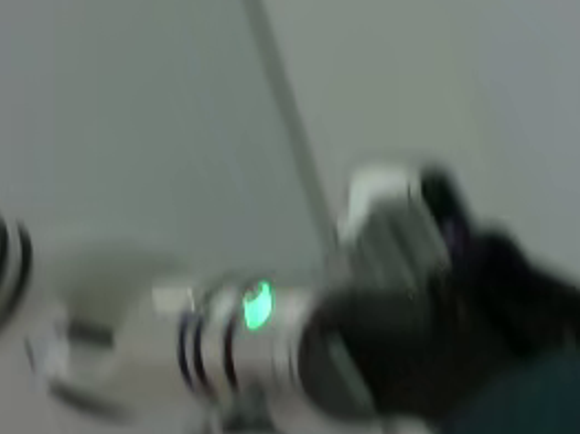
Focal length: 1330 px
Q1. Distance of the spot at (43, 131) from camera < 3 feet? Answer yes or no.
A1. No

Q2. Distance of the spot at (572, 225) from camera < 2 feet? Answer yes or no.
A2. No

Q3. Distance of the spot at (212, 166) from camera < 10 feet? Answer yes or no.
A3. Yes

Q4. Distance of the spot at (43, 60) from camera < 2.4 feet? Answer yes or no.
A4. No

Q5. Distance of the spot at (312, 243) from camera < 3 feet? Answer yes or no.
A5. No

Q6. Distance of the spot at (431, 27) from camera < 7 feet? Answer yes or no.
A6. Yes

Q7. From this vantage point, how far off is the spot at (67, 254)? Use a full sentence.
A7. The spot at (67, 254) has a depth from the camera of 1.8 feet.

